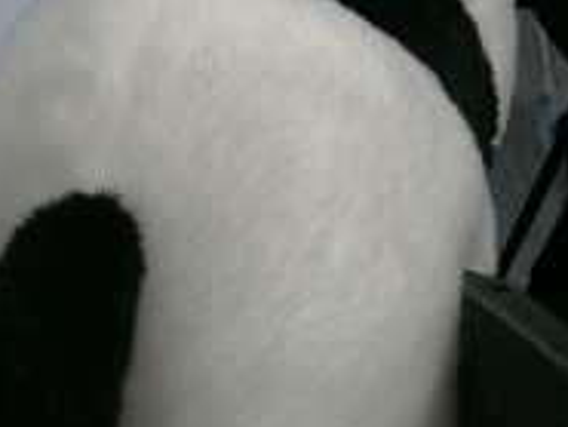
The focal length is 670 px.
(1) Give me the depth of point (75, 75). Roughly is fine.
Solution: ~104 mm.
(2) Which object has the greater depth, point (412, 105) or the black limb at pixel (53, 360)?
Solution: Point (412, 105).
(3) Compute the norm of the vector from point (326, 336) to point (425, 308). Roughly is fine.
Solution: ~16 mm.
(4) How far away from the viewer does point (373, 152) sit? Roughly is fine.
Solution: ~107 mm.
